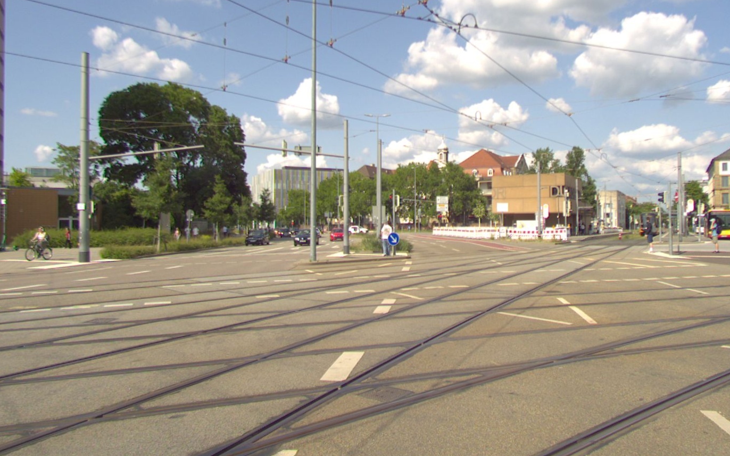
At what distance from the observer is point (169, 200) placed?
37.9 metres

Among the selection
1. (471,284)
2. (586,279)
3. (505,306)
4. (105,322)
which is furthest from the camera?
(586,279)

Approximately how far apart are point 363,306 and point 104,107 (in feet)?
227

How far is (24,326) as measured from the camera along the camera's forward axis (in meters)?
9.18

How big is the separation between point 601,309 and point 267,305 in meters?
6.53

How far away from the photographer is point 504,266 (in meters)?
21.5

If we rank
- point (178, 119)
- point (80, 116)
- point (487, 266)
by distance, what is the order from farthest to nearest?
point (178, 119) → point (80, 116) → point (487, 266)

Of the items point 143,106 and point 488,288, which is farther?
point 143,106

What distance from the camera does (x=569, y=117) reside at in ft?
62.9

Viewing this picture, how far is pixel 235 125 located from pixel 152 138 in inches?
391

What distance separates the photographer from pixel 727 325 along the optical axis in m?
7.87

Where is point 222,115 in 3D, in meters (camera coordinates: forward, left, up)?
(76.52, 20.14, 15.59)

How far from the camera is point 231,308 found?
1084cm

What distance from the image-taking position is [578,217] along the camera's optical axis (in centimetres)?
6465

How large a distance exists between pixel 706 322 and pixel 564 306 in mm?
2480

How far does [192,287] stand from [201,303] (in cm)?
387

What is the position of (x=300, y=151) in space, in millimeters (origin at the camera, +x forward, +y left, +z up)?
(29539, 3530, 4142)

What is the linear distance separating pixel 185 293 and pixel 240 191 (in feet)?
198

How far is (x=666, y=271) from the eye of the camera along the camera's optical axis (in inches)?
714

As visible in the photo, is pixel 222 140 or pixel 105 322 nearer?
pixel 105 322

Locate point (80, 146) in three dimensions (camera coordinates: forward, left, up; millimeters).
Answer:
(28960, 15014, 4230)

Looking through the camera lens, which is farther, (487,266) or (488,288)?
(487,266)

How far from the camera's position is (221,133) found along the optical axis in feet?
221
